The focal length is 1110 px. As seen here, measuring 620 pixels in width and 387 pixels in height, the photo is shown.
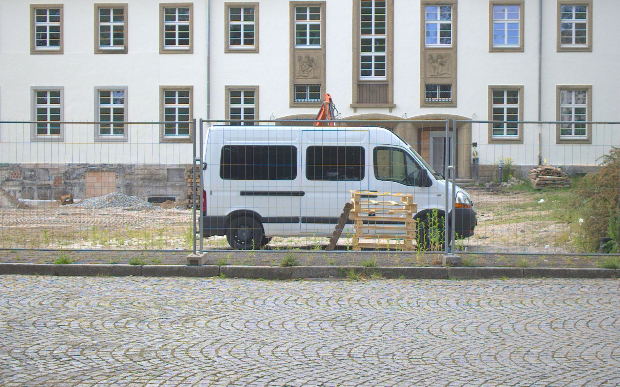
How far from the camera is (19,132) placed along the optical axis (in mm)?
50486

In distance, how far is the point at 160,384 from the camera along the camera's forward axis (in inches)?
289

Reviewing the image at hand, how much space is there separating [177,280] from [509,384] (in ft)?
25.7

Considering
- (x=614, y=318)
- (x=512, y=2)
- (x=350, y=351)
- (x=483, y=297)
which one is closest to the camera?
(x=350, y=351)

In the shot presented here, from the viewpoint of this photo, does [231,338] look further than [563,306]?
No

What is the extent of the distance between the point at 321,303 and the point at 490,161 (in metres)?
38.3

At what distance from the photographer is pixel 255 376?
7611 mm

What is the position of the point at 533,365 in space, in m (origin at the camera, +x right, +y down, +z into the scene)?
(1.66, 1.29, 8.17)

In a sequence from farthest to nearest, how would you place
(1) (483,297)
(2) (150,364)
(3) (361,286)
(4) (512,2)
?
(4) (512,2) → (3) (361,286) → (1) (483,297) → (2) (150,364)

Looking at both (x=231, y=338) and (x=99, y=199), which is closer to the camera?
(x=231, y=338)

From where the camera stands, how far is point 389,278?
1491cm

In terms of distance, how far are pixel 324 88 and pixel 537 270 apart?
1377 inches

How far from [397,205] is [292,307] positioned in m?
9.84

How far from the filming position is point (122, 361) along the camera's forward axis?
8.26 metres

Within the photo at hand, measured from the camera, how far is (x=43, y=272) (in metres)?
15.3

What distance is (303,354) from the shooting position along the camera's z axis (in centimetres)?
850

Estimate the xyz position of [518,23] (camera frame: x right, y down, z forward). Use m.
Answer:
(9.26, -7.28, 48.70)

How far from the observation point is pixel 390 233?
20.8 meters

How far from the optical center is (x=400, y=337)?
371 inches

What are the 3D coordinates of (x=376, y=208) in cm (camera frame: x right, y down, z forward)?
(129, 35, 2074)

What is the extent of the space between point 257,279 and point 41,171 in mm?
37188

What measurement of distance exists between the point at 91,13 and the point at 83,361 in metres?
43.5

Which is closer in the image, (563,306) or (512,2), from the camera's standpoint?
(563,306)
